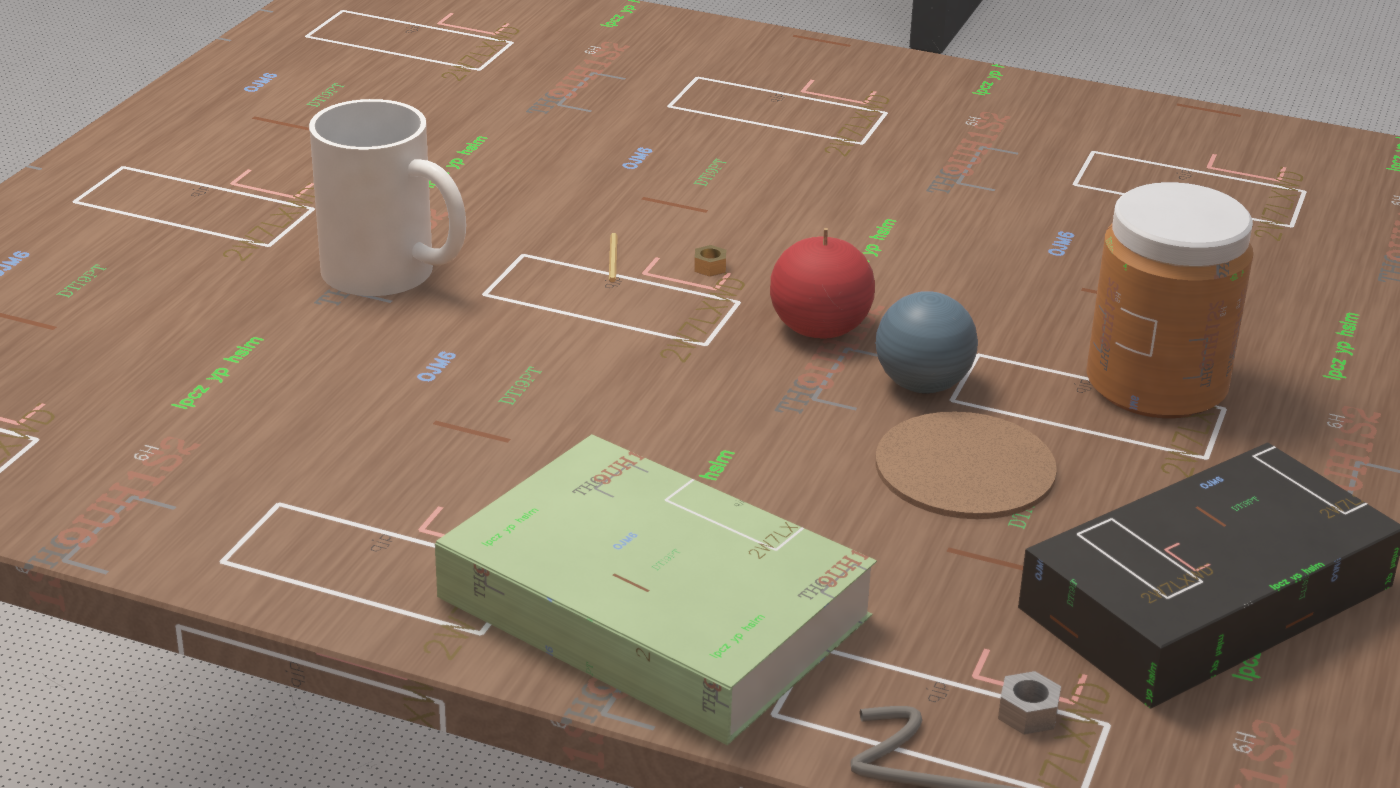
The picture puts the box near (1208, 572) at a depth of 104.6 centimeters.
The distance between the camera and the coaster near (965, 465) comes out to 117.7 centimeters.
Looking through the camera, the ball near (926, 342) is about 120.7 centimeters away.
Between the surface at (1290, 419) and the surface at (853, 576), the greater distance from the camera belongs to the surface at (1290, 419).
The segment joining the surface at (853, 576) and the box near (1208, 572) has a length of 16.8 centimeters.
